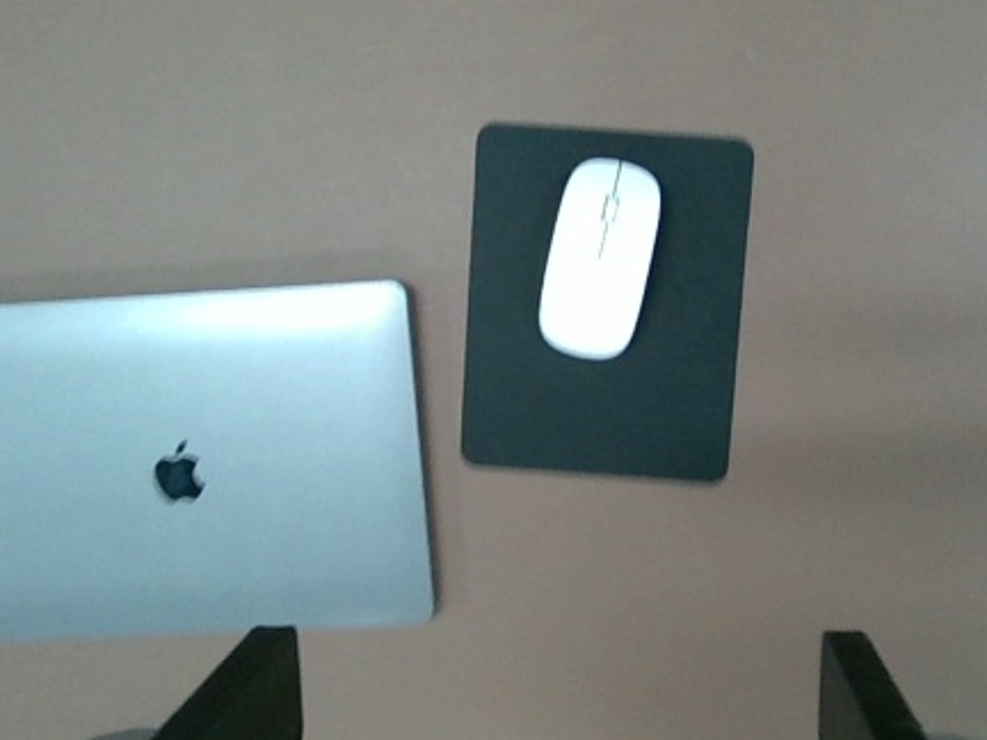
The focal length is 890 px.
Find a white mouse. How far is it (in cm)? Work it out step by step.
Pixel: (604, 234)
Edges: (577, 358), (621, 161)
Apparent size = √((621 − 577)² + (358 − 161)²) = 202 px
Real size ≈ 11.7 cm
Depth = focal length × real size ÷ apparent size = 890 × 11.7 ÷ 202 = 51.5 cm
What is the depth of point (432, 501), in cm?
54.9
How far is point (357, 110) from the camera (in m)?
0.53
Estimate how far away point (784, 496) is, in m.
0.55
